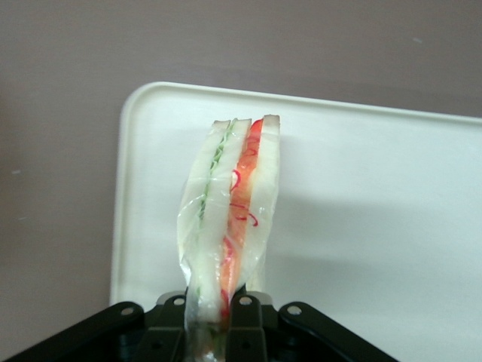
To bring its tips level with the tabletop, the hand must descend four inches.
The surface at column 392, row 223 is zero inches above the tabletop.
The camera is ten inches above the tabletop.
